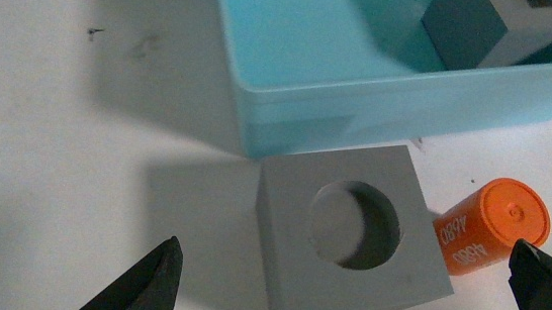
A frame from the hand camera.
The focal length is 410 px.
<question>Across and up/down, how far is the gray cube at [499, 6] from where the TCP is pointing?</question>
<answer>0.147 metres to the right, 0.016 metres up</answer>
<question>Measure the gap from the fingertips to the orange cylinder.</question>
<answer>0.166 metres</answer>
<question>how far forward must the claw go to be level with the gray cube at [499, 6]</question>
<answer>0.254 metres</answer>
